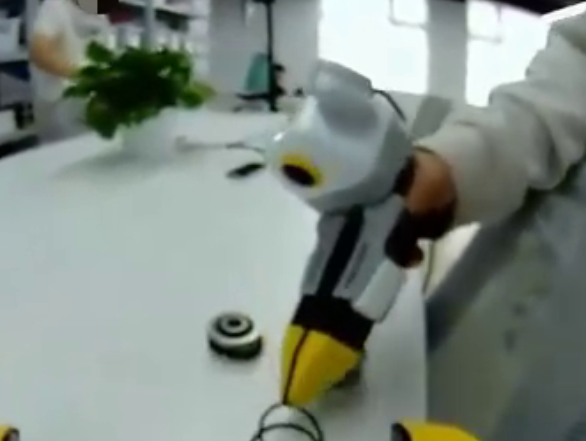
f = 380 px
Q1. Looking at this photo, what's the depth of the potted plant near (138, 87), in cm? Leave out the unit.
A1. 75.9

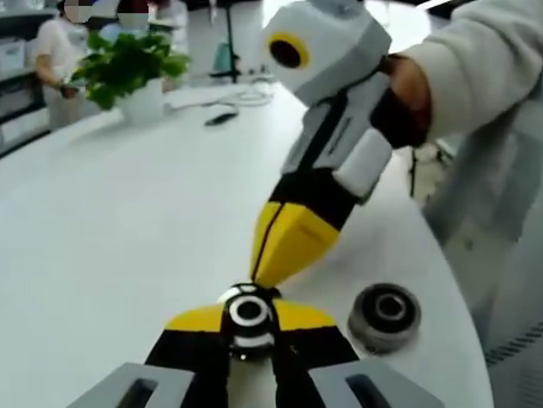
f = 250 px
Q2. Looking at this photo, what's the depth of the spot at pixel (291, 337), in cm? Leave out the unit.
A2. 8.0

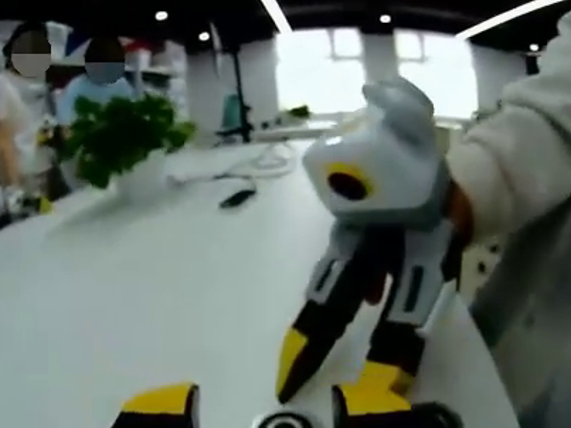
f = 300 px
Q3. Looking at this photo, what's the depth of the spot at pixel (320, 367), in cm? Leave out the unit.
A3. 19.8

